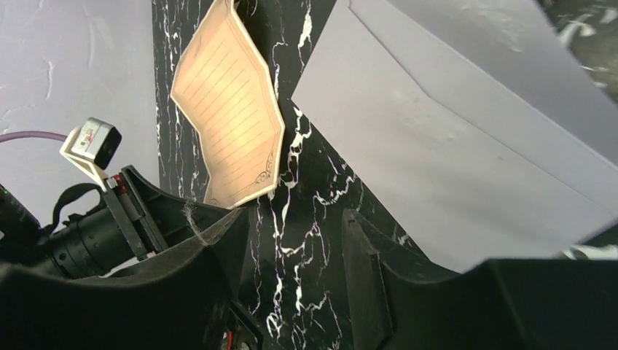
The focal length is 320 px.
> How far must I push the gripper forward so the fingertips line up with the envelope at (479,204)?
Counting only the direction the gripper points, the envelope at (479,204) is ahead of the jaw tips by 2.5cm.
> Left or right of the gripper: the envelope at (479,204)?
In the photo, the envelope at (479,204) is found to the right of the gripper.
